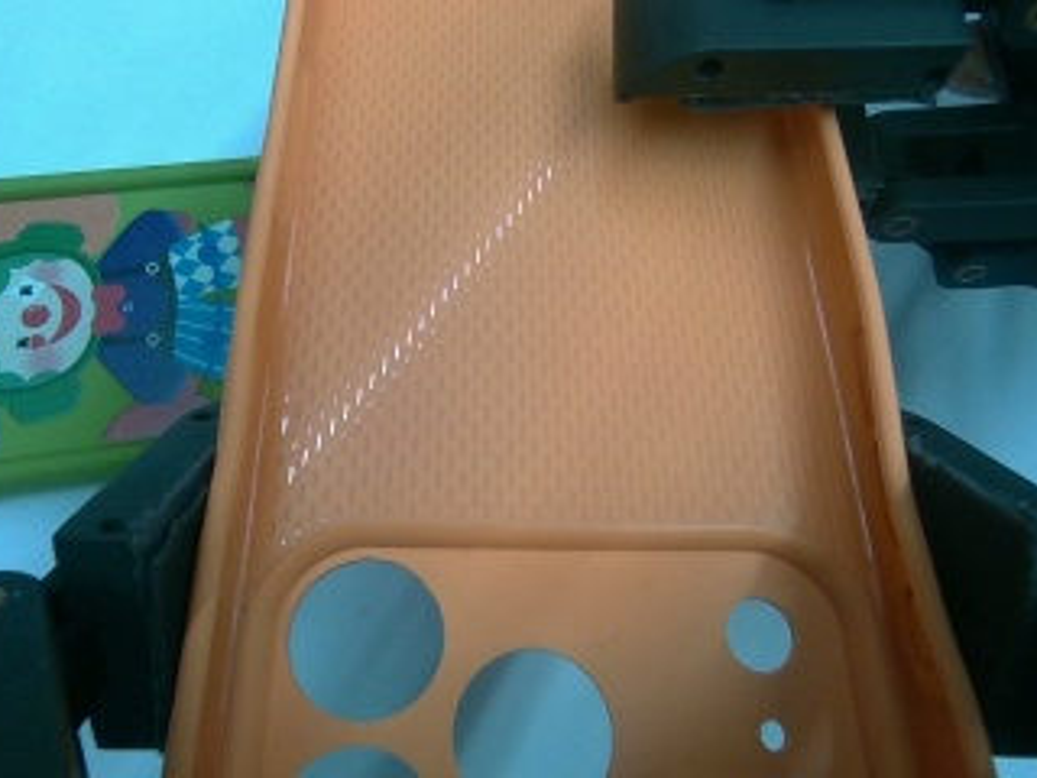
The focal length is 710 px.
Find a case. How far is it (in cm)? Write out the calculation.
Location: (575, 423)
Opposite edges: (228, 389), (892, 389)
Apparent size = 892 − 228 = 664 px
True size ≈ 7.0 cm
Depth = focal length × true size / apparent size = 710 × 7.0 / 664 = 7.5 cm
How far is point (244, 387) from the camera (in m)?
0.07
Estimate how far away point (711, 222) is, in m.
0.09
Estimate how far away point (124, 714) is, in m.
0.06
